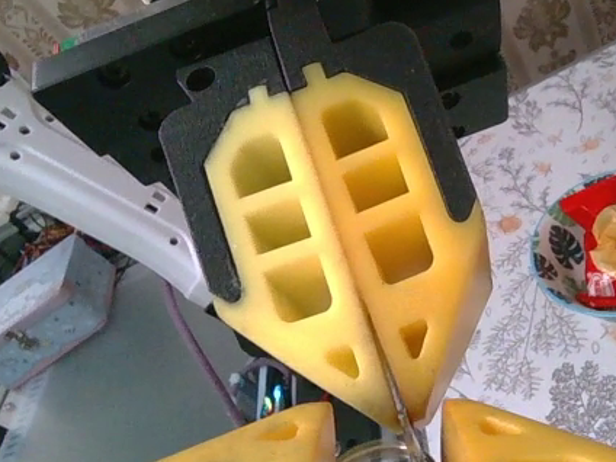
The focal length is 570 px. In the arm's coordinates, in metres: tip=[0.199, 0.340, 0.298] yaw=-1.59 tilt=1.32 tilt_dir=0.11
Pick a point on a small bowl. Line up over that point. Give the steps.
Small bowl: pixel (546, 266)
Where the gripper would land: (387, 427)
Error right in the image ≈ 0.011 m
Error up in the image ≈ 0.225 m
Image right, in the arm's axes = (cos(yaw), sin(yaw)) = (cos(-1.59), sin(-1.59)) = (-0.019, -1.000)
Image up, in the arm's axes = (-sin(yaw), cos(yaw)) = (1.000, -0.019)
Move = error right · image right + error up · image up = 0.011 · (-0.019, -1.000) + 0.225 · (1.000, -0.019) = (0.225, -0.015) m
New position = tip + move = (0.199, 0.340) + (0.225, -0.015) = (0.424, 0.325) m
Length of the move = √(0.225² + (-0.015)²) = 0.225 m
Lined up before moving (within 0.02 m)? 0.225 ≥ 0.02, so no
